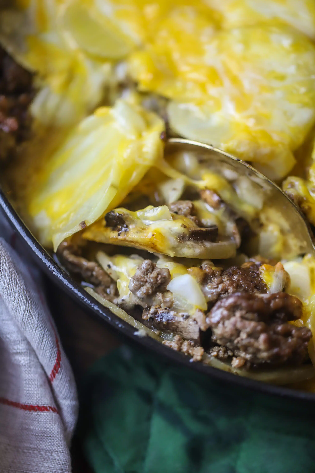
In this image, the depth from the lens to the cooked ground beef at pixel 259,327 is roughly 21 cm.
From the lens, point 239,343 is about 21 cm away.
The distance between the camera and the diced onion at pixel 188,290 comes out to 22 cm.
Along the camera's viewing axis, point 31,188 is 27 cm out.
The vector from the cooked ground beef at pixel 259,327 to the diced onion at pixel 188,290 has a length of 3 cm.
